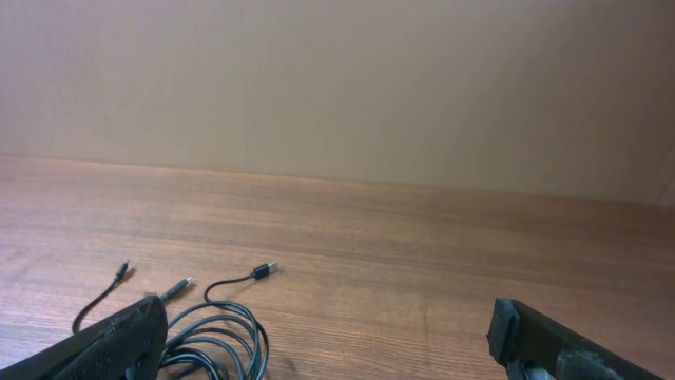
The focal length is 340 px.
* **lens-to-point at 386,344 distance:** 30.7 centimeters.
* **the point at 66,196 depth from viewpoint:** 53.7 centimeters.
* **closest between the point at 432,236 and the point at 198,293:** The point at 198,293.
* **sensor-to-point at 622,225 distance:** 52.0 centimeters.
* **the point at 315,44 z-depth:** 54.0 centimeters.
